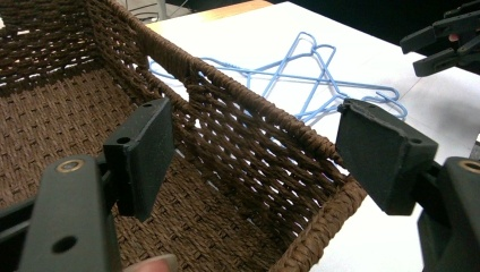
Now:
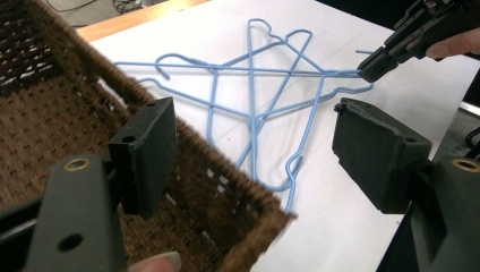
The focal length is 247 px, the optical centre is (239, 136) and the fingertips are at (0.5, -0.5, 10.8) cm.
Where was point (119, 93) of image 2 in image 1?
[179, 76]
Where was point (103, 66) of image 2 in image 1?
[169, 48]
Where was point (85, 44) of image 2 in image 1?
[149, 30]
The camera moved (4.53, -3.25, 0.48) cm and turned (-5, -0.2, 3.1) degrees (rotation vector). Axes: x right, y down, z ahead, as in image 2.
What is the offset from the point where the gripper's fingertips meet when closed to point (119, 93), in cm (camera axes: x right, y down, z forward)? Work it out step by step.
In image 1: (179, 76)
Lens distortion: small
Corrected for the turn = (179, 76) rotated by (5, 0.2, -3.1) degrees = (175, 56)
Shift in x = 175 - 119 = 56 px
Pixels from centre = 175 - 239 = -64 px
Depth = (focal length * move right - pixels from centre * move ahead) / shift = (247 * 4.53 - (-64) * 0.48) / 56 = (1118.91 - (-30.72)) / 56 = 1149.63 / 56 = 20.5 cm
Right of the camera = (x - centre x) * depth / focal length = (119 - 239) * 20.5 / 247 = -10.0 cm
Down from the camera = (y - centre y) * depth / focal length = (93 - 136) * 20.5 / 247 = -3.6 cm
From the fingertips = (right, down, depth) - fingertips = (-10.0, -3.6, 20.5) - (0.5, -0.5, 10.8) = (-10.5, -3.1, 9.7) cm
Between the fingers? no
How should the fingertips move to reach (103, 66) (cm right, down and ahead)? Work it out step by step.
In image 1: (169, 48)
Lens distortion: small
Corrected for the turn = (169, 48) rotated by (5, 0.2, -3.1) degrees = (162, 27)
Shift in x = 162 - 103 = 59 px
Pixels from centre = 162 - 239 = -77 px
Depth = (focal length * move right - pixels from centre * move ahead) / shift = (247 * 4.53 - (-77) * 0.48) / 59 = (1118.91 - (-36.96)) / 59 = 1155.87 / 59 = 19.6 cm
Right of the camera ≈ -10.9 cm
Down from the camera ≈ -5.6 cm
From the fingertips = (right, down, depth) - fingertips = (-10.9, -5.6, 19.6) - (0.5, -0.5, 10.8) = (-11.4, -5.1, 8.8) cm
Between the fingers? no
